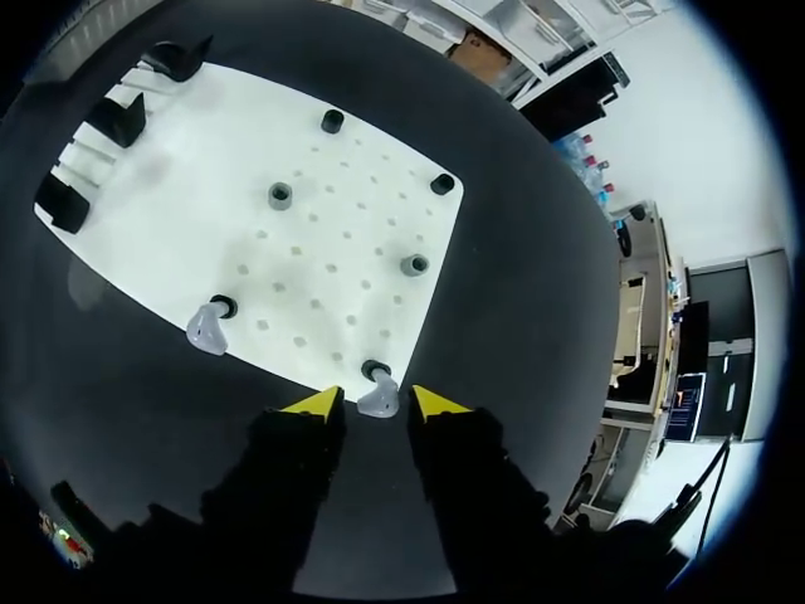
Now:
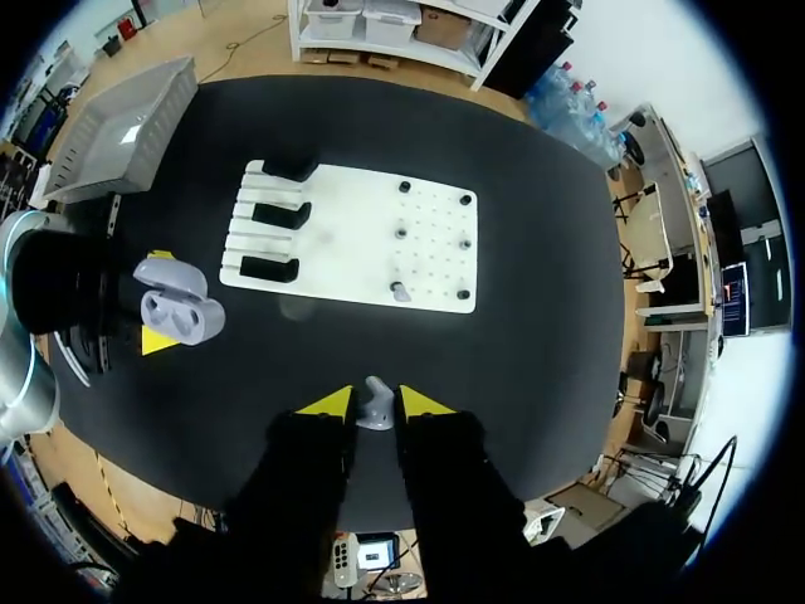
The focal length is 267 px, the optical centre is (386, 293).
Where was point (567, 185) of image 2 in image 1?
[583, 238]
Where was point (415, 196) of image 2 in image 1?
[347, 146]
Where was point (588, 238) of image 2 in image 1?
[591, 316]
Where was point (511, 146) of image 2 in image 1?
[528, 155]
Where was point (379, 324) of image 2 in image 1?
[183, 372]
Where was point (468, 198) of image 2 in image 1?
[449, 183]
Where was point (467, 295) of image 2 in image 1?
[384, 372]
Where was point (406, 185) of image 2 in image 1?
[337, 119]
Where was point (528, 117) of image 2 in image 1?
hidden
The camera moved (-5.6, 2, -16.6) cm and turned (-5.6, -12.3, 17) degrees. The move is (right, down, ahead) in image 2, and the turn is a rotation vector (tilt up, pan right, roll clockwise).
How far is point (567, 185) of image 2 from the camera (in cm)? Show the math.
Same point in image 1: (583, 238)
Lens distortion: too large to triangulate
Depth by eye ≈ 36.7 cm
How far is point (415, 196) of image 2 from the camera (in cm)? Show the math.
Same point in image 1: (347, 146)
Lens distortion: too large to triangulate
Depth by eye ≈ 30.3 cm
